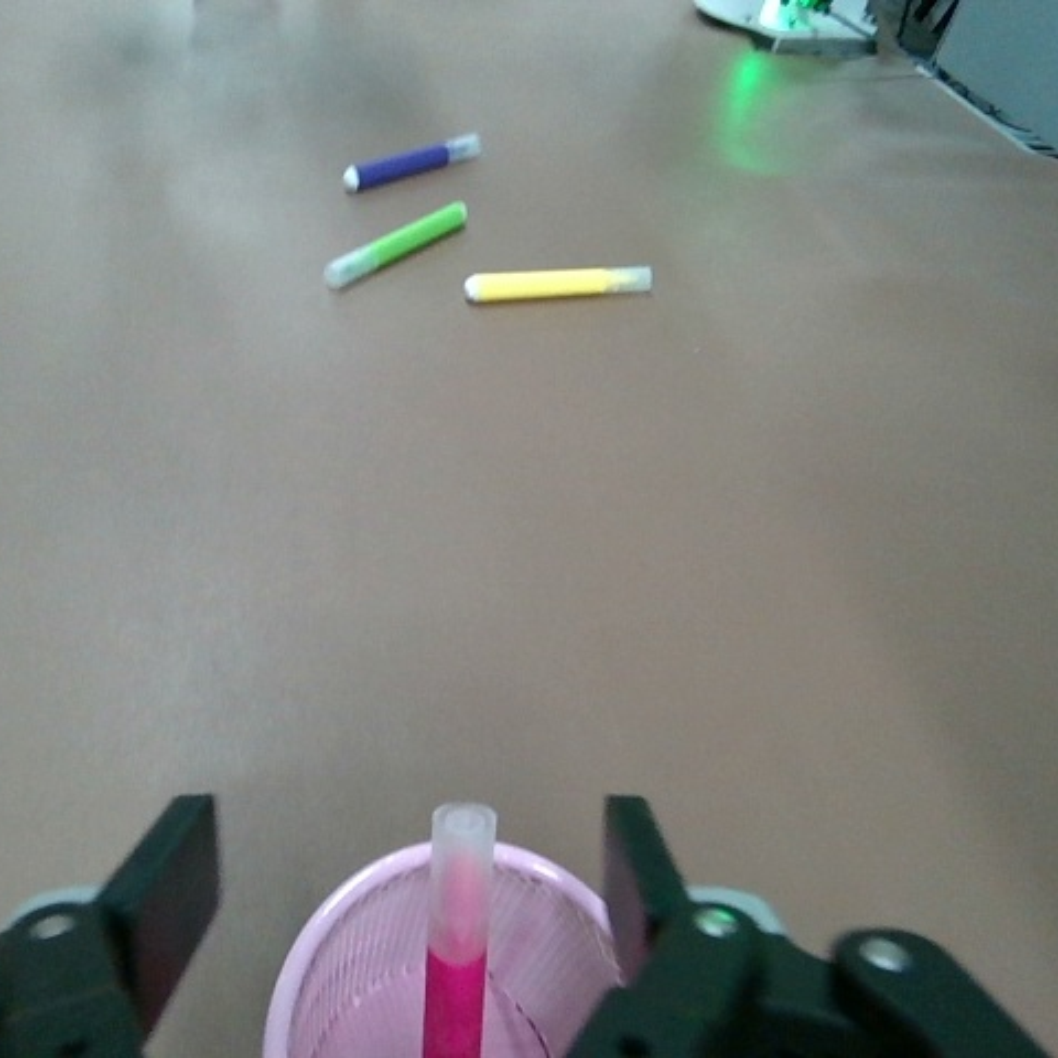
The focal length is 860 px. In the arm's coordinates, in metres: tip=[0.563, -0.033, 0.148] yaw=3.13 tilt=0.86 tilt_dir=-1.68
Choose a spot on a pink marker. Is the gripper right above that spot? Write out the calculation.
Pink marker: at (463, 827)
Where the gripper would land: (393, 1034)
Offset right in the image ~ 0.013 m
Offset up in the image ~ 0.023 m
Image right, in the arm's axes = (cos(yaw), sin(yaw)) = (cos(3.13), sin(3.13)) = (-1.000, 0.012)
Image up, in the arm's axes = (-sin(yaw), cos(yaw)) = (-0.012, -1.000)
Move = offset right * image right + offset up * image up = 0.013 * (-1.000, 0.012) + 0.023 * (-0.012, -1.000) = (-0.013, -0.023) m
Goal = tip + move = (0.563, -0.033) + (-0.013, -0.023) = (0.550, -0.056) m
Length of the move = sqrt((-0.013)**2 + (-0.023)**2) = 0.026 m
Lined up (within 0.02 m)? 0.026 >= 0.02, so no
